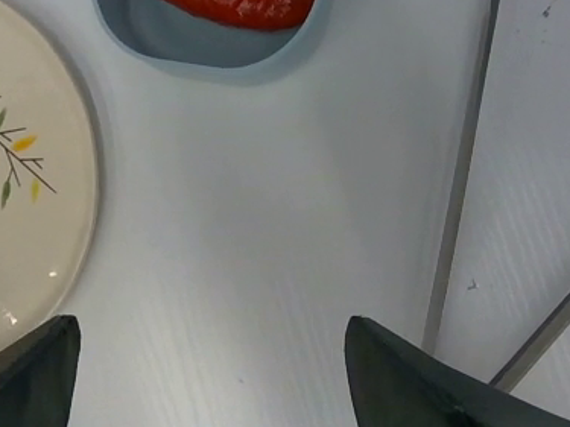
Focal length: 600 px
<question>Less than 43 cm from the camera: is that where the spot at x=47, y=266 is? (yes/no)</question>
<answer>yes</answer>
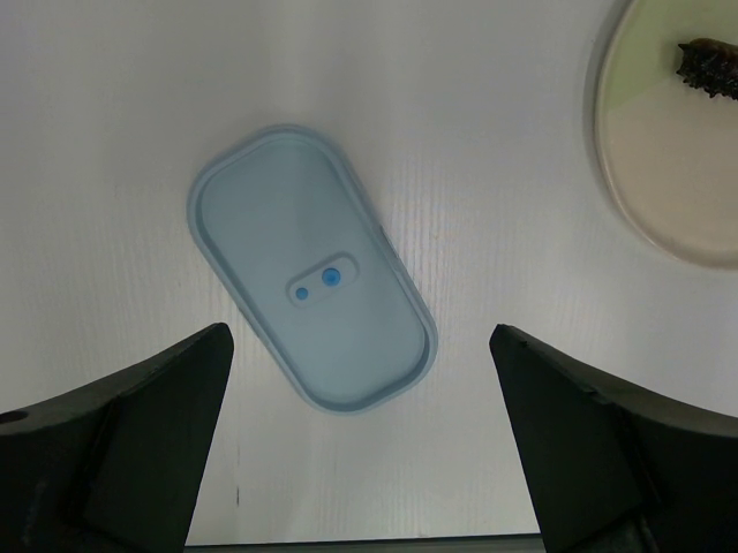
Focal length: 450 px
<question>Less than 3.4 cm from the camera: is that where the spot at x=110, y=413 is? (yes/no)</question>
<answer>no</answer>
